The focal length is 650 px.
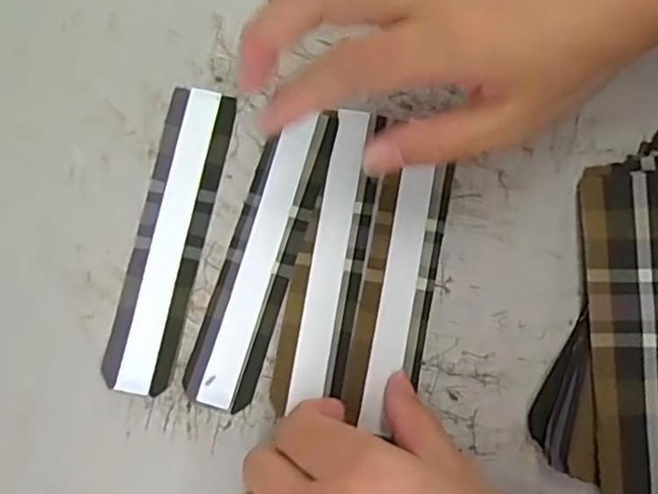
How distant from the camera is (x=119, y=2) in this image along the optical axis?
1.064ft

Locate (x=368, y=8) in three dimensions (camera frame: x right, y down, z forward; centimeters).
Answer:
(1.4, -8.2, 22.4)

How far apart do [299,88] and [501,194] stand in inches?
4.60

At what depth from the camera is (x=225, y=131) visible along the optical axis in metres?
0.311

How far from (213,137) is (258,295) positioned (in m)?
0.079

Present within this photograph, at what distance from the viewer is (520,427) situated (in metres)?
0.279

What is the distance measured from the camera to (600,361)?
0.891ft

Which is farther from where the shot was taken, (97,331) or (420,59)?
(97,331)

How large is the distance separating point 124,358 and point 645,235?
23.6cm

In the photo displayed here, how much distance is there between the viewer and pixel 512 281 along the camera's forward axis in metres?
0.292

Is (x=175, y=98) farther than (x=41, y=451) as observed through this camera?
Yes

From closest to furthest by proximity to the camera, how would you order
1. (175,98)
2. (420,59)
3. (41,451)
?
(420,59) → (41,451) → (175,98)

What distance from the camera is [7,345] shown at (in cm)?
29.3

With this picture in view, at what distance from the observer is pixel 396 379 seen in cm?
27.6

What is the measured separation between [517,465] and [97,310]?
0.644ft

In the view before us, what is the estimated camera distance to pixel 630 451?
0.265 m

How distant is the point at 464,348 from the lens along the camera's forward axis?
0.288 metres

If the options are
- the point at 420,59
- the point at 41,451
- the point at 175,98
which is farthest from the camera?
the point at 175,98

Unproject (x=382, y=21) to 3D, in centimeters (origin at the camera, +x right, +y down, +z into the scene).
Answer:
(1.9, -7.8, 22.5)

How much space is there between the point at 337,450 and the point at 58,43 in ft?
0.787

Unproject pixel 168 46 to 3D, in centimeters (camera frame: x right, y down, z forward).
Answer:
(-7.8, -9.8, 31.8)

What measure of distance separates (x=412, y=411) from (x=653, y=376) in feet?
0.337

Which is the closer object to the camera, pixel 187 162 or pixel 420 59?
pixel 420 59
